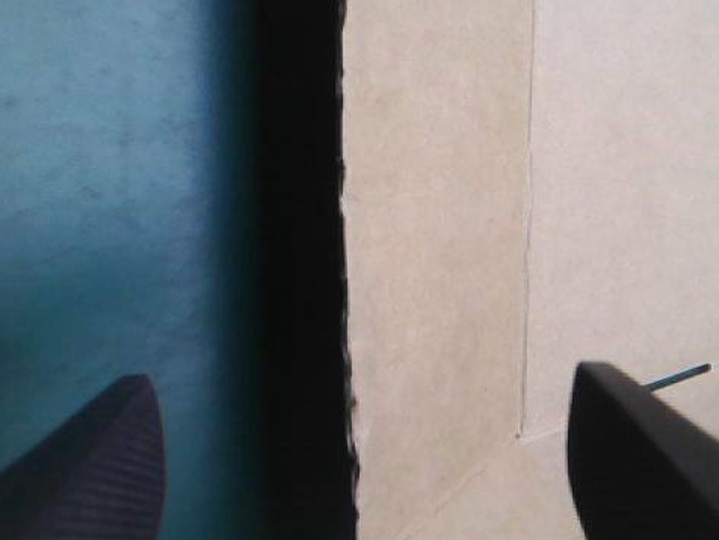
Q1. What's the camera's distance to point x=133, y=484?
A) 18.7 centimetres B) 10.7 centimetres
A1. B

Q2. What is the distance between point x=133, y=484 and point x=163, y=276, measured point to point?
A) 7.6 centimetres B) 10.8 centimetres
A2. A

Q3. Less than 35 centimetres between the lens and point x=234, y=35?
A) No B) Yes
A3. B

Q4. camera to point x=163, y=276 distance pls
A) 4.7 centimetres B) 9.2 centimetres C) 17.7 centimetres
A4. C

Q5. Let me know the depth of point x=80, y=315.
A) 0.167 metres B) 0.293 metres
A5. A

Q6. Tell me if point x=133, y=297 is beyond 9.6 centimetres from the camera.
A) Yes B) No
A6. A

